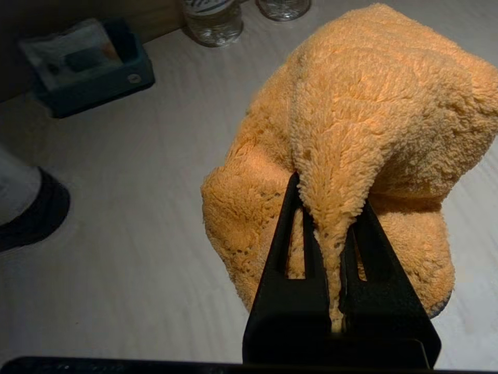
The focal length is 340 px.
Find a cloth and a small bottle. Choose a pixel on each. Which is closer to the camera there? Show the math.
Cloth: at (375, 113), depth ≈ 9.5 cm
Small bottle: at (213, 17), depth ≈ 36.9 cm
Compare the depths: 9.5 < 36.9
Closer to the camera: cloth
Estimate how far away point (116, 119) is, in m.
0.36
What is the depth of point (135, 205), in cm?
30.9
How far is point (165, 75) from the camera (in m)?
0.39
